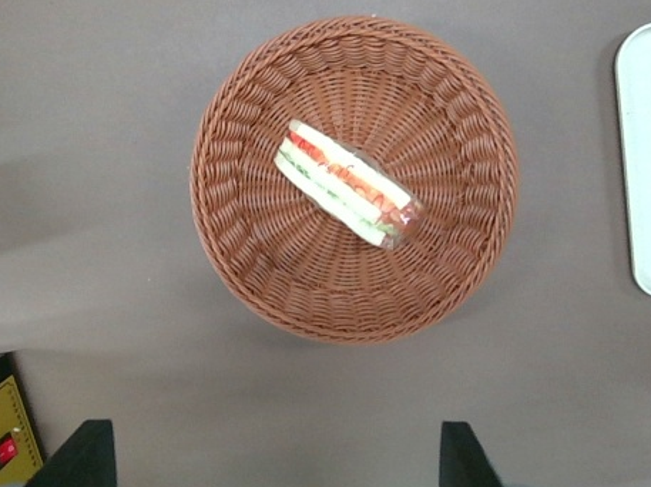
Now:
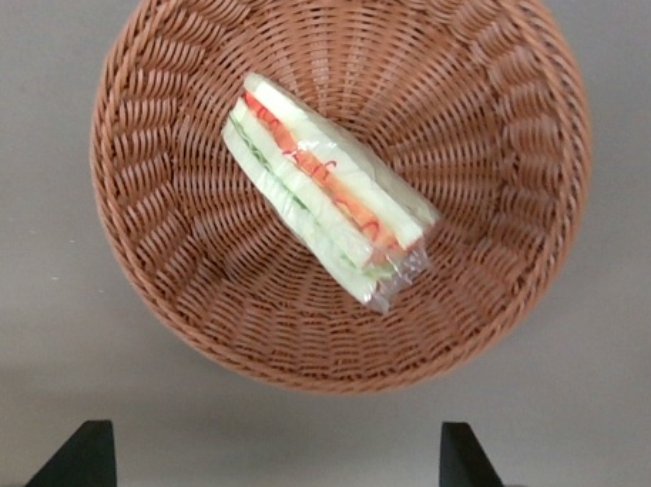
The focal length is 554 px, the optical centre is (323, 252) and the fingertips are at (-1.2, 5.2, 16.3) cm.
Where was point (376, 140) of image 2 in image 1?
[377, 160]
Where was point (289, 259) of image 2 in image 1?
[322, 250]
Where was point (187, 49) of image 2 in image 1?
[250, 108]
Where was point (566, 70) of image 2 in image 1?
[492, 103]
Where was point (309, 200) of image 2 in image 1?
[338, 190]
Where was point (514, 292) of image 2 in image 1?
[480, 256]
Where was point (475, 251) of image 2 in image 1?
[451, 235]
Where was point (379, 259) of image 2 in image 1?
[385, 219]
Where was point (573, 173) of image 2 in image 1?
[507, 169]
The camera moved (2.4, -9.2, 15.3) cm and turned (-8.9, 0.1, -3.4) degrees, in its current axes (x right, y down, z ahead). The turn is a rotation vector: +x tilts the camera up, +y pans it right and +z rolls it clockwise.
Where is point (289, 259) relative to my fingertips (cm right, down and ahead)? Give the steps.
Match in image 1: (322, 250)
Lens distortion: small
With the camera's turn undone = (322, 250) rotated by (8.9, -0.1, 3.4) degrees = (324, 163)
Shift in y = 163 - 259 = -96 px
Pixels from centre = 163 - 252 = -89 px
Depth = (focal length * move down - pixels from centre * move ahead) / shift = (554 * (-9.2) - (-89) * 15.3) / (-96) = (-5096.8 - (-1361.7)) / (-96) = -3735.1 / (-96) = 38.9 cm
Right of the camera = (x - centre x) * depth / focal length = (289 - 323) * 38.9 / 554 = -2.4 cm
Down from the camera = (y - centre y) * depth / focal length = (259 - 252) * 38.9 / 554 = 0.5 cm
Offset = (right, down, depth) - fingertips = (-2.4, 0.5, 38.9) - (-1.2, 5.2, 16.3) = (-1.2, -4.7, 22.6) cm
If I closed now, would that point be between the fingertips? no
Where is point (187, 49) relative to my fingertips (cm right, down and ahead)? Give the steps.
Match in image 1: (250, 108)
Lens distortion: small
With the camera's turn undone = (250, 108) rotated by (8.9, -0.1, 3.4) degrees = (257, 7)
Shift in x = 257 - 187 = 70 px
Pixels from centre = 257 - 323 = -66 px
Depth = (focal length * move right - pixels from centre * move ahead) / shift = (554 * 2.4 - (-66) * 15.3) / 70 = (1329.6 - (-1009.8)) / 70 = 2339.4 / 70 = 33.4 cm
Right of the camera = (x - centre x) * depth / focal length = (187 - 323) * 33.4 / 554 = -8.2 cm
Down from the camera = (y - centre y) * depth / focal length = (49 - 252) * 33.4 / 554 = -12.2 cm
Offset = (right, down, depth) - fingertips = (-8.2, -12.2, 33.4) - (-1.2, 5.2, 16.3) = (-7.0, -17.4, 17.1) cm
If I closed now, would that point be between the fingertips? no
